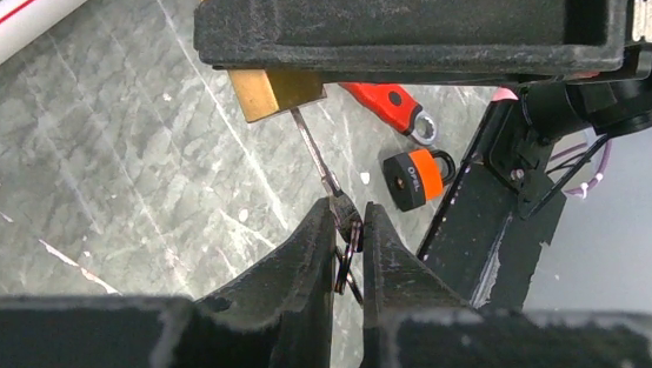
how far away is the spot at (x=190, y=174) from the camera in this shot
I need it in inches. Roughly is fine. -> 14 inches
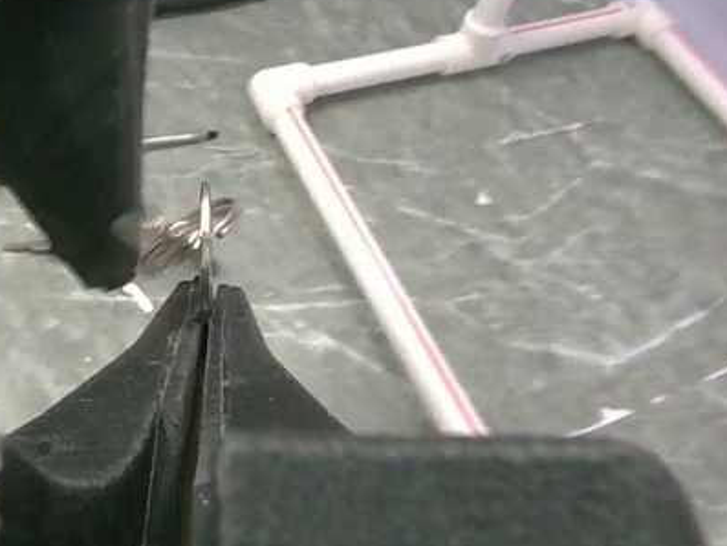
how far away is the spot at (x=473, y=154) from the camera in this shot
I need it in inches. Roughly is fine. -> 25 inches
